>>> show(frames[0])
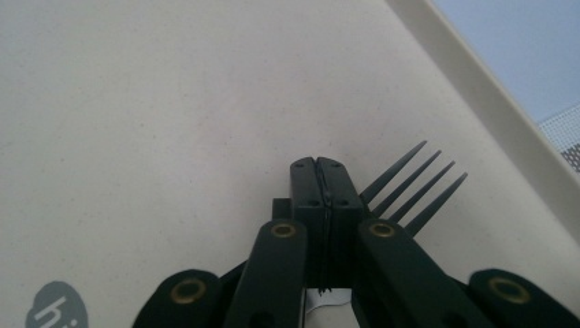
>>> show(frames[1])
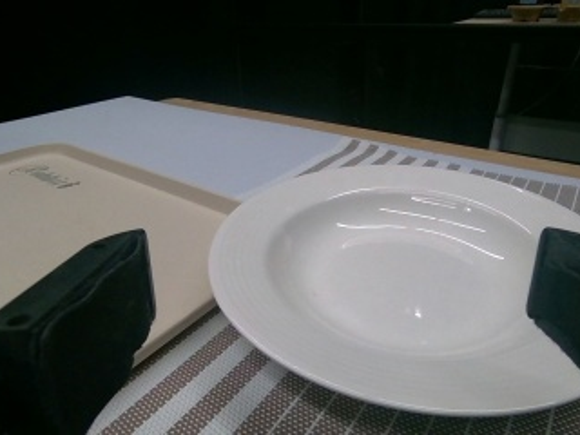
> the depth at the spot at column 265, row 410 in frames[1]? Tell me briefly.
The spot at column 265, row 410 in frames[1] sits about 16.6 centimeters away.
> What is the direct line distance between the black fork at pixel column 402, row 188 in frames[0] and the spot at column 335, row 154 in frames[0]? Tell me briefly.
Just about 2.9 centimeters.
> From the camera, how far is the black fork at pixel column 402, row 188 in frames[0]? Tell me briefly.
I'd say 11.8 centimeters.
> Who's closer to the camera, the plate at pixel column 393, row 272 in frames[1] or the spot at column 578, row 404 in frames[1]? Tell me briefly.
Closer: the spot at column 578, row 404 in frames[1]
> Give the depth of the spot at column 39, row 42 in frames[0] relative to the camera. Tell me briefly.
About 13.4 centimeters.
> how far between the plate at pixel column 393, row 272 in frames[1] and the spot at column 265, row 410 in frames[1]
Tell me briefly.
About 10.9 centimeters.
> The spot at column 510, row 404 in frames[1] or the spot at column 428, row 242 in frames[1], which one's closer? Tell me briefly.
Closer: the spot at column 510, row 404 in frames[1]
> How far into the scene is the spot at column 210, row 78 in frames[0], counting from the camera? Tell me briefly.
It's roughly 13.2 centimeters from the lens.
